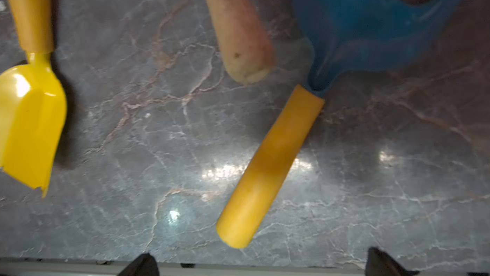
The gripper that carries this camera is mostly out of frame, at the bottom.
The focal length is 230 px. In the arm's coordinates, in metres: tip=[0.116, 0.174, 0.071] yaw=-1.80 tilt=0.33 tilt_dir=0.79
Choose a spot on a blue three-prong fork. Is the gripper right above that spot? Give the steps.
Blue three-prong fork: at (356, 18)
Going straight down, the gripper lands at: (287, 188)
Gap right in the image ≈ 0.030 m
Gap up in the image ≈ 0.094 m
Image right, in the arm's axes = (cos(yaw), sin(yaw)) = (cos(-1.80), sin(-1.80)) = (-0.227, -0.974)
Image up, in the arm's axes = (-sin(yaw), cos(yaw)) = (0.974, -0.227)
Move = gap right × image right + gap up × image up = 0.030 × (-0.227, -0.974) + 0.094 × (0.974, -0.227) = (0.085, -0.051) m
Target = tip + move = (0.116, 0.174) + (0.085, -0.051) = (0.201, 0.123) m
Length of the move = √(0.085² + (-0.051)²) = 0.099 m
Lined up (within 0.02 m)? 0.099 ≥ 0.02, so no
